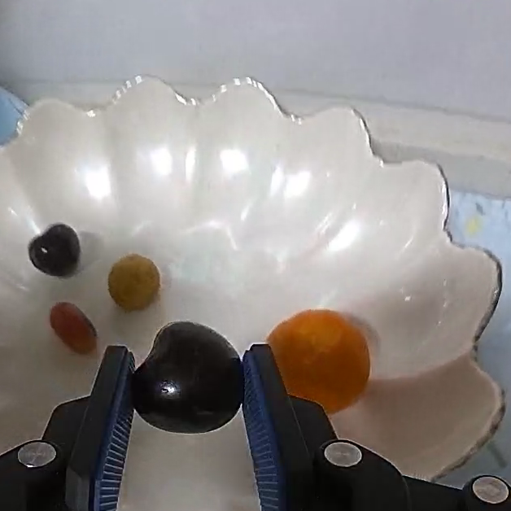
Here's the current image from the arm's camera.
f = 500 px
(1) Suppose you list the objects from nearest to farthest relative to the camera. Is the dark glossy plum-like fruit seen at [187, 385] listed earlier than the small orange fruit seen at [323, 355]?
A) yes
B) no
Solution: A
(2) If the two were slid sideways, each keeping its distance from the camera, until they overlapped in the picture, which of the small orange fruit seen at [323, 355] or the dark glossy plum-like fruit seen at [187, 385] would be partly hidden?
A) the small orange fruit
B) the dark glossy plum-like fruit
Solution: A
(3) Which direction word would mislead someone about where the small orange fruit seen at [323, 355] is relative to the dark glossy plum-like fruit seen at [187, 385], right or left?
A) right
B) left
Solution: B
